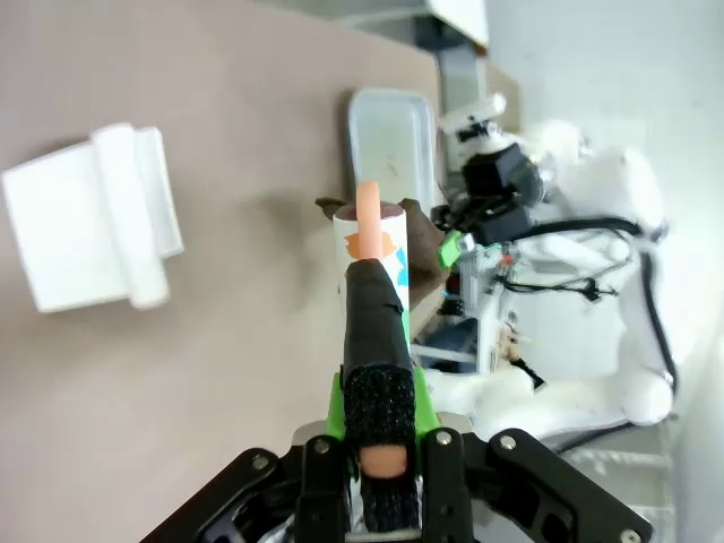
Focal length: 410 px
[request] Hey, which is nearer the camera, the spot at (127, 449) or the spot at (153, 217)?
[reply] spot at (153, 217)
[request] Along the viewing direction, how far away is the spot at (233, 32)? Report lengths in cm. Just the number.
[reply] 34.1
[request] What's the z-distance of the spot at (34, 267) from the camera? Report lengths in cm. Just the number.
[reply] 21.2
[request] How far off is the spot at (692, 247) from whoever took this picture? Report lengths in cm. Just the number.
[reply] 274.7
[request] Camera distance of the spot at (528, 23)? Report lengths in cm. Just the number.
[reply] 282.1
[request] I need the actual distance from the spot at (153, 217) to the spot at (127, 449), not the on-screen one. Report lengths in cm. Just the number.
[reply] 21.0
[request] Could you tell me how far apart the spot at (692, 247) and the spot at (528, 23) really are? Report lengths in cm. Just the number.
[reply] 240.9
